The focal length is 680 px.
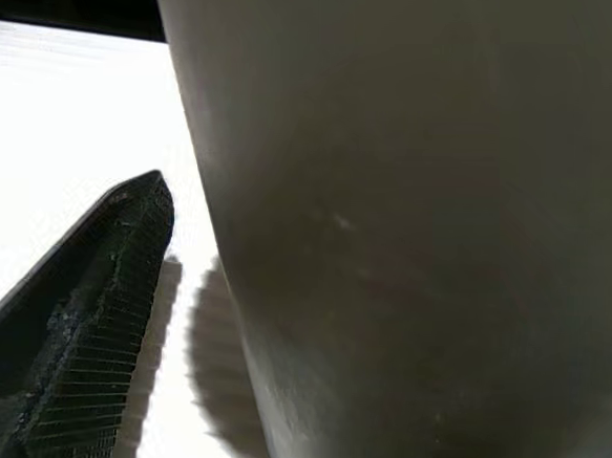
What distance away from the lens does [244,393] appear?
12.6 cm

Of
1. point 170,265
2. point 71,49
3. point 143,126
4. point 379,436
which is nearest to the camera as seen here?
point 379,436

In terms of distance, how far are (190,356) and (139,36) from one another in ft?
0.39

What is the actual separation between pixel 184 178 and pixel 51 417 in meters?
0.09

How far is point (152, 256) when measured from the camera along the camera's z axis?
122 mm

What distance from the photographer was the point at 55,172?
0.17 metres

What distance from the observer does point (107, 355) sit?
102mm

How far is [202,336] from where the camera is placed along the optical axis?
136 millimetres

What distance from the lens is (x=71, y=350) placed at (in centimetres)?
9.1

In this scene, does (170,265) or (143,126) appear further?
(143,126)

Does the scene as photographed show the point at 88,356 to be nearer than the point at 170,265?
Yes

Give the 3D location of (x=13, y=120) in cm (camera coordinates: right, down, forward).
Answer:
(-7.6, -2.9, 18.5)

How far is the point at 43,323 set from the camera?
0.10 meters

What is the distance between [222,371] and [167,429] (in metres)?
0.01

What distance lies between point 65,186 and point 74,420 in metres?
0.09

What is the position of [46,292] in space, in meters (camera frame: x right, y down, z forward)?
(-0.036, 0.009, 0.099)

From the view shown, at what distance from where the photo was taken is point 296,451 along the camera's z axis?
3.63 inches
